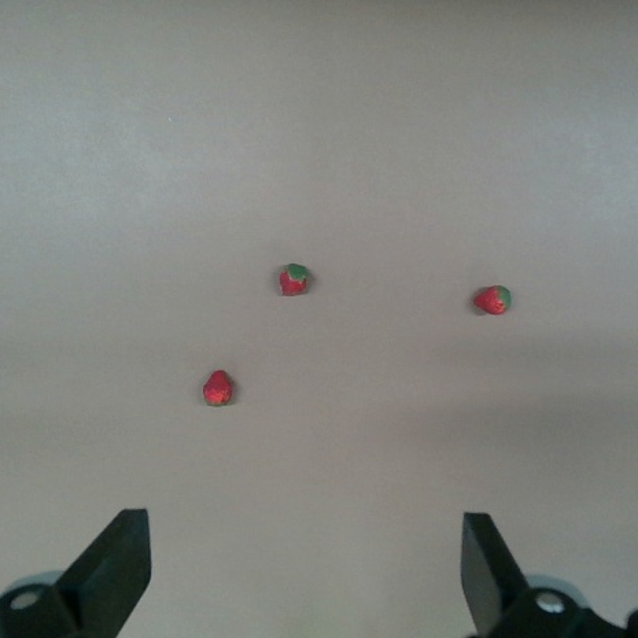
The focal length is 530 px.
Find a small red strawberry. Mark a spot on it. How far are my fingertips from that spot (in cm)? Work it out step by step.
Where the fingertips would meet: at (311, 524), depth: about 16.4 cm
Small red strawberry: at (220, 387), depth: about 58.7 cm
Forward = object depth - fingertip depth = 58.7 - 16.4 = 42.3 cm
Right of the fingertips: about -12.9 cm
Down from the fingertips: about 0.2 cm
Straight-line distance = sqrt(forward^2 + right^2 + down^2) = sqrt(42.3^2 + (-12.9)^2 + 0.2^2) = 44.2 cm
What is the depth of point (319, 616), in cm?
67.4
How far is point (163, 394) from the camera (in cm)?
61.2
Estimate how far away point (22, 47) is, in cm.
53.5
